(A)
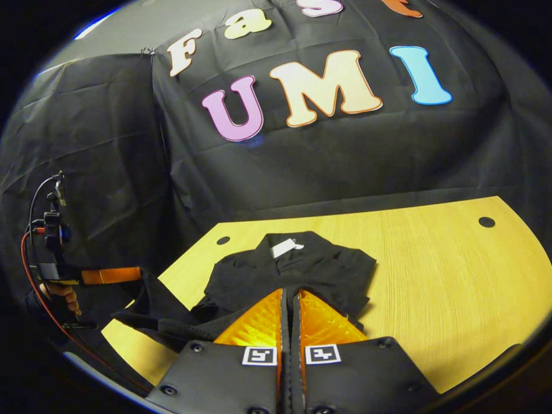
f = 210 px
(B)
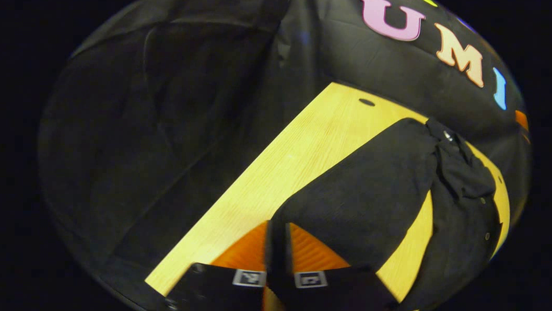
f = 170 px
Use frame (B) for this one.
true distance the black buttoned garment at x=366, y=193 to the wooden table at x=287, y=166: 4.1 inches.
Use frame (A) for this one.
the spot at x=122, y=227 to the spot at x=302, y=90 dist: 39.1 inches.
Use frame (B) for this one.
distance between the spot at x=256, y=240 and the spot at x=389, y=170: 8.1 inches.
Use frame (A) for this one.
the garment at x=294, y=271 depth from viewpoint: 17.7 inches.
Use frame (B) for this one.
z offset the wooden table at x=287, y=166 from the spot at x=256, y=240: 4.2 inches.
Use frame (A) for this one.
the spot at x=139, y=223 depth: 33.0 inches.
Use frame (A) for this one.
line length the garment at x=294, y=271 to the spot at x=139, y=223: 31.8 inches.
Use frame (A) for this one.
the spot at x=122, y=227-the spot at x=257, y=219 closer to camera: The spot at x=122, y=227.
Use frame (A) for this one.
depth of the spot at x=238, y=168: 36.7 inches.
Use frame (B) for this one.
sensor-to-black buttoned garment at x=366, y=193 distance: 6.6 inches.
